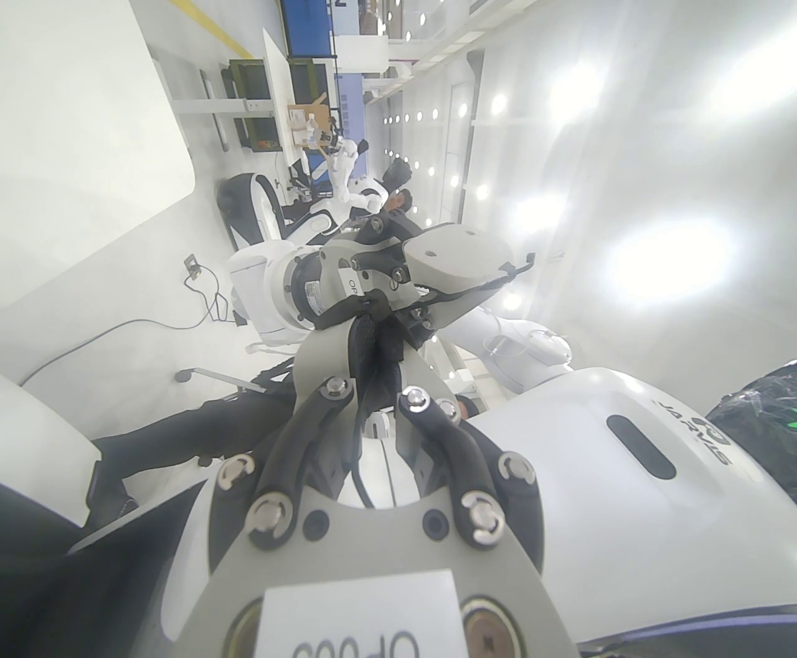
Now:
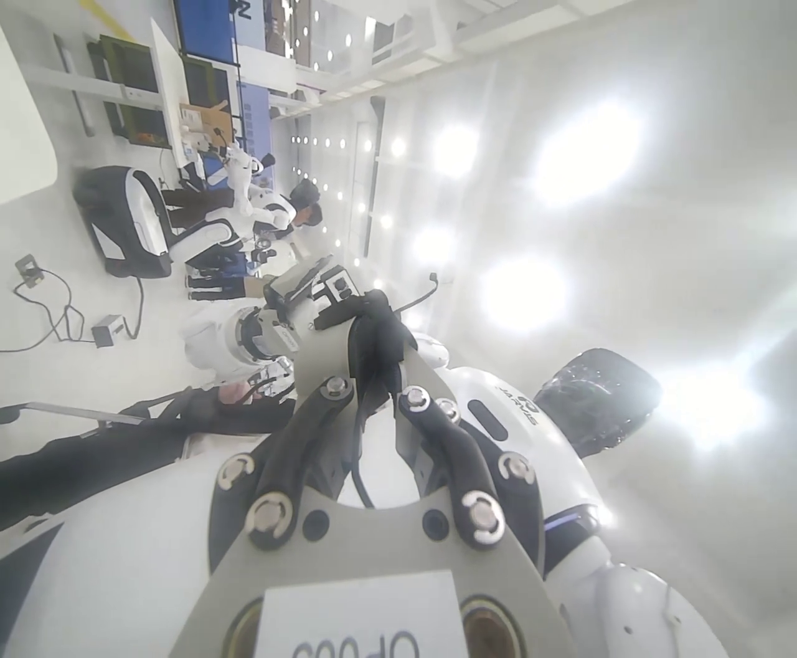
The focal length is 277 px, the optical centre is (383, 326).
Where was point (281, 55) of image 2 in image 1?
[374, 34]
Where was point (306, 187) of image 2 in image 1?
[397, 168]
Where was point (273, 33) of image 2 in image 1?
[366, 13]
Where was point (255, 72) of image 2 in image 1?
[350, 59]
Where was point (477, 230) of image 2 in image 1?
[601, 190]
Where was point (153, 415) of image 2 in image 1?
[274, 385]
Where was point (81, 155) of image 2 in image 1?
[220, 168]
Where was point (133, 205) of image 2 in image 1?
[256, 206]
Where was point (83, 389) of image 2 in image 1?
[228, 358]
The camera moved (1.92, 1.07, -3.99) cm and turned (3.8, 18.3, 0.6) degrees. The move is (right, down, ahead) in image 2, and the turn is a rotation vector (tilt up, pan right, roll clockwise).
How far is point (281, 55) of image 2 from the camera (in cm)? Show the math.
Same point in image 1: (374, 34)
Lens distortion: small
Corrected for the turn = (374, 34) rotated by (-3.8, -18.3, -0.6) degrees = (282, 54)
Parallax in x = 282 − 281 = 1 px, too small to triangulate
Depth ≈ 516.1 cm
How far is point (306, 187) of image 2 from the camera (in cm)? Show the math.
Same point in image 1: (397, 168)
Lens distortion: small
Corrected for the turn = (397, 168) rotated by (-3.8, -18.3, -0.6) degrees = (306, 187)
Parallax in x = 306 − 306 = 0 px, too small to triangulate
Depth ≈ 221.9 cm
